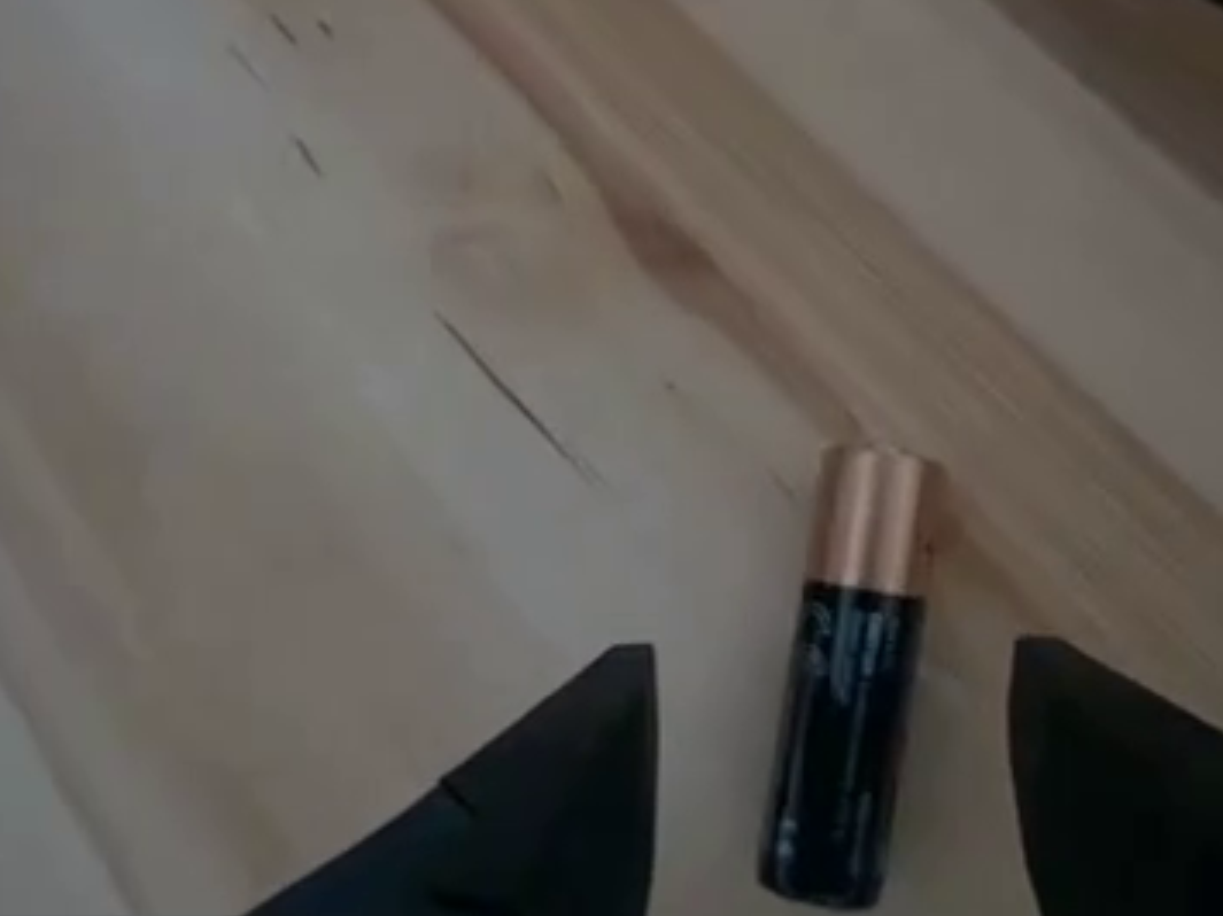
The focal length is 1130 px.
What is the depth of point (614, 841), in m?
0.08
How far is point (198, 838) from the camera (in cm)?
15.4
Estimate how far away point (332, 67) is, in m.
0.16
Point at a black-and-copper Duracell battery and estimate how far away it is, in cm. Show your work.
Location: (856, 642)
Endpoints: (816, 904), (887, 448)
Apparent span = √((887 − 816)² + (904 − 448)²) = 461 px
Actual span ≈ 4.9 cm
Distance = focal length × actual span / apparent span = 1130 × 4.9 / 461 = 12.0 cm
